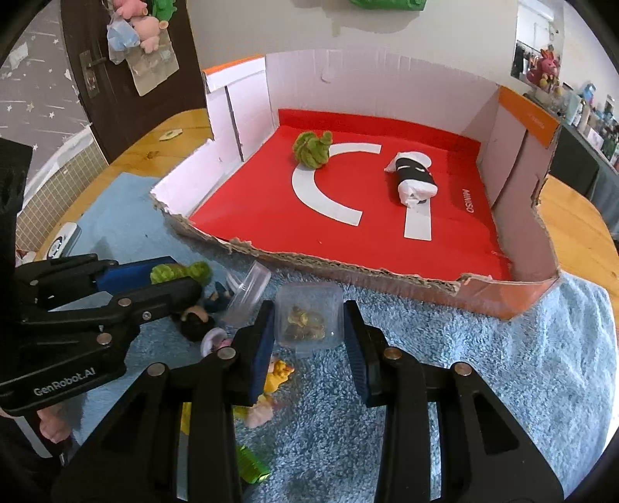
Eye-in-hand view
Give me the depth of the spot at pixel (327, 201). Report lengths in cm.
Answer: About 19.1 cm
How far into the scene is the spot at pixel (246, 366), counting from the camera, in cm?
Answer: About 7.3 cm
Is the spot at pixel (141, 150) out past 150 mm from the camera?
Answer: Yes
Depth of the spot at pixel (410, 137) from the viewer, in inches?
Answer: About 9.4 in
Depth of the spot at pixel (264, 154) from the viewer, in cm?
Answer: About 25.1 cm
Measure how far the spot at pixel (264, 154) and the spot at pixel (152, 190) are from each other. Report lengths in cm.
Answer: About 13.7 cm
